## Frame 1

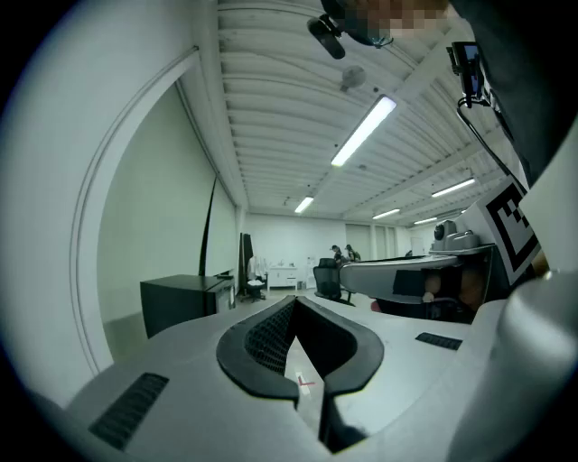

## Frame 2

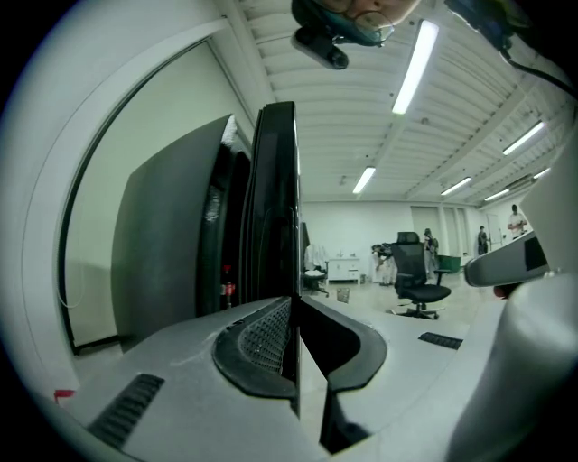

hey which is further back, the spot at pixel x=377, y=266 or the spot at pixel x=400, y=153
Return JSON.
{"answer": "spot at pixel x=377, y=266"}
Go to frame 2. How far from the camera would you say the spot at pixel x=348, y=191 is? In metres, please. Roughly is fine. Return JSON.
{"answer_m": 4.5}
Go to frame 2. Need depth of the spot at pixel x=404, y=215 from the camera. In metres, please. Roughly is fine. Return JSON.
{"answer_m": 4.2}
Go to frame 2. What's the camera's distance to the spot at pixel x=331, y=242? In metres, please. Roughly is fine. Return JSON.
{"answer_m": 4.4}
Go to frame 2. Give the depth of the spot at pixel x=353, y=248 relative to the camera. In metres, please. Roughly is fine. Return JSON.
{"answer_m": 4.2}
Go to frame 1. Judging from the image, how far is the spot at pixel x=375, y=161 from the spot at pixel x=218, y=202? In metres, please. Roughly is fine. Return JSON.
{"answer_m": 3.4}
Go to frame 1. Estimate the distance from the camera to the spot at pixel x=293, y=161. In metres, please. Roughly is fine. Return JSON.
{"answer_m": 2.6}
